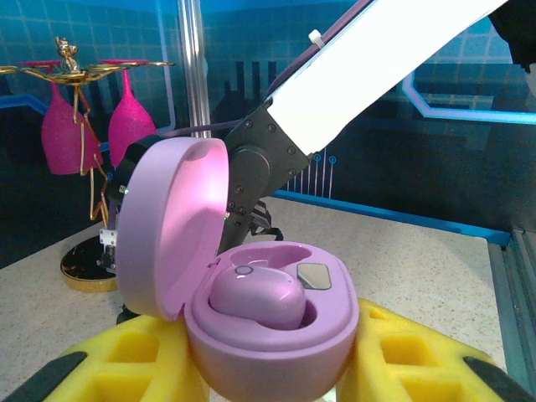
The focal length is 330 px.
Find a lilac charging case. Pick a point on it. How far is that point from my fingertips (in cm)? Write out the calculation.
Where the fingertips would meet: at (272, 320), depth ≈ 9.3 cm
Lilac charging case: at (159, 240), depth ≈ 5.5 cm
Ahead = object depth - fingertip depth = 5.5 - 9.3 = -3.8 cm
Right of the fingertips ≈ -2.0 cm
Down from the fingertips ≈ -2.7 cm
Total distance = √(ahead² + right² + down²) = √((-3.8)² + (-2.0)² + (-2.7)²) = 5.1 cm
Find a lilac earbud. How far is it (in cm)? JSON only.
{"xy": [266, 296], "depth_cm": 6.3}
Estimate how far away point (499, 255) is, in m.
0.565
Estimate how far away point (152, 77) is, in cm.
72.8
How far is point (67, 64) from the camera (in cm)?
40.4
